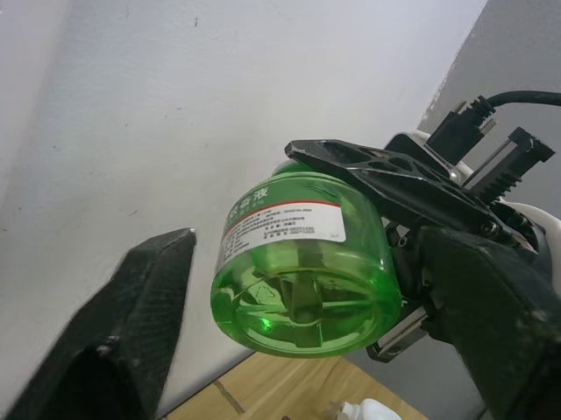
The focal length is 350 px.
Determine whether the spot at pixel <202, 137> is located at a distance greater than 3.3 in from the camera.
yes
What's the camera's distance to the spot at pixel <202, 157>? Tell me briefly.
The depth of the spot at pixel <202, 157> is 20.9 cm.
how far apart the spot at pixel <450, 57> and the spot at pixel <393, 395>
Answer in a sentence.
The distance of the spot at pixel <450, 57> from the spot at pixel <393, 395> is about 52.3 cm.
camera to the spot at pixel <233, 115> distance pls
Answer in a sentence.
Measured from the camera, the spot at pixel <233, 115> is 21.4 cm away.
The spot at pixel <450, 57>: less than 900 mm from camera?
yes
